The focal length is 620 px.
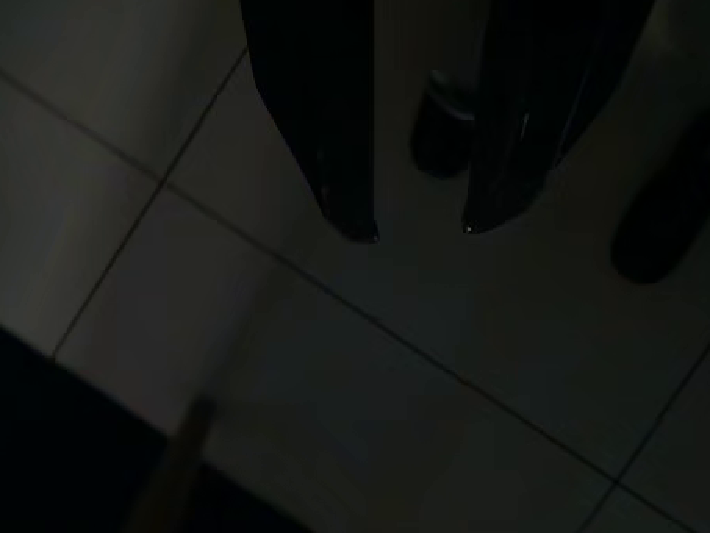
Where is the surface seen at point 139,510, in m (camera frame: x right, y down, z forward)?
(-0.173, 0.197, 0.492)

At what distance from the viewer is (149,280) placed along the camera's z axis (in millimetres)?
684

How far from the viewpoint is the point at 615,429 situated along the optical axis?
2.162 ft

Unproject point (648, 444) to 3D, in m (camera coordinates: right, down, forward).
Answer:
(0.319, 0.194, 0.657)

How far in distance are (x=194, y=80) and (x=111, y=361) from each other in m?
0.319

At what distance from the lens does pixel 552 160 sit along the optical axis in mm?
84

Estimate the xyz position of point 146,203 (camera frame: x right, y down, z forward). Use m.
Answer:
(-0.226, -0.067, 0.684)

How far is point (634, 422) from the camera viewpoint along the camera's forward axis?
0.657m

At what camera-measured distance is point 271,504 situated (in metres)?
0.682

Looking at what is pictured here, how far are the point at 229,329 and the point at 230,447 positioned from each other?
5.23 inches

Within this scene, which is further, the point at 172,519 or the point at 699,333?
the point at 699,333

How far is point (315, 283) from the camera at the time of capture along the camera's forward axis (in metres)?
0.676

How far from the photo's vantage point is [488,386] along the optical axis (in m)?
0.669

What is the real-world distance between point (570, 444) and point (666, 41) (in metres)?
0.429

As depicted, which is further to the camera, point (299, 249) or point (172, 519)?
point (299, 249)

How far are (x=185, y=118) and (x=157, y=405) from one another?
0.314m

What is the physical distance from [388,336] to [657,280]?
11.36 inches

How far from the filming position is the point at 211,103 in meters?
0.677

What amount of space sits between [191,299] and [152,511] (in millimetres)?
256

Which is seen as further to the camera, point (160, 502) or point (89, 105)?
point (89, 105)

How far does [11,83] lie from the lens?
27.13 inches
